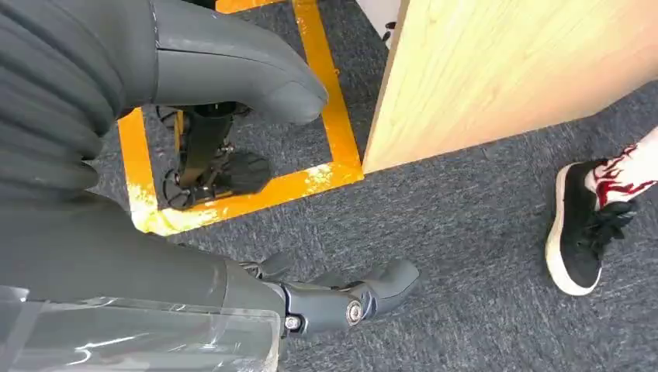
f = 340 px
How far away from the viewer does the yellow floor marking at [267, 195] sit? 75.8 centimetres
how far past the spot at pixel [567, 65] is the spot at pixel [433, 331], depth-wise 20.0 centimetres
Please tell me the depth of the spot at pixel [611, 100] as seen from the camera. 74.1 centimetres
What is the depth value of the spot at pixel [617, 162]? 63.6 centimetres
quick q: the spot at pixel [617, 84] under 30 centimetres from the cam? no
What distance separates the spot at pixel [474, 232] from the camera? 74.6 centimetres
